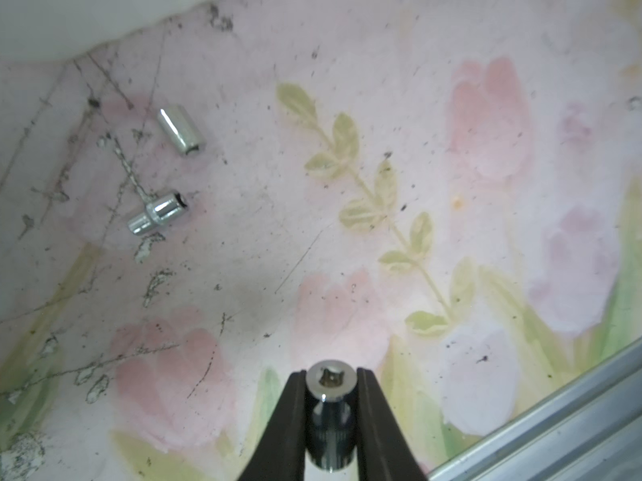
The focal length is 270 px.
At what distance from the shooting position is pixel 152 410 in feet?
0.478

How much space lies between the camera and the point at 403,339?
0.156 meters

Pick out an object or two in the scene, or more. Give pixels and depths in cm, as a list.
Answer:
- chrome socket [330, 400]: 7.8 cm
- plain socket [181, 129]: 13.0 cm
- stepped socket [157, 213]: 13.1 cm

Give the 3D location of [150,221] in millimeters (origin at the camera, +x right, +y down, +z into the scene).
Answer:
(-81, -9, 132)

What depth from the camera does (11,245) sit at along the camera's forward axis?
0.434ft

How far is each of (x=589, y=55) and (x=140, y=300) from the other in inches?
11.17

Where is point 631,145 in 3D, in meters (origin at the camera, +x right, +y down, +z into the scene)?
(0.195, -0.056, 0.160)

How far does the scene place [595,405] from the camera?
173 millimetres

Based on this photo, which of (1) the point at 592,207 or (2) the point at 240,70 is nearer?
(2) the point at 240,70

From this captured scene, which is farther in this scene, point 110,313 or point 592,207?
point 592,207

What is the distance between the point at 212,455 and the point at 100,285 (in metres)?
0.102

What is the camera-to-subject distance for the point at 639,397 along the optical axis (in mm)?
176

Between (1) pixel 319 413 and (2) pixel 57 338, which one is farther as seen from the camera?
(2) pixel 57 338

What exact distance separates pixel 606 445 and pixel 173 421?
27.4 cm

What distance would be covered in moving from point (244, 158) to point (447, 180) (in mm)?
111

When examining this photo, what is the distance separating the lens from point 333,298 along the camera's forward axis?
150 millimetres

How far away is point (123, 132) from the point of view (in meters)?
0.132

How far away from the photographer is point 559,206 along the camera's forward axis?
0.159 meters
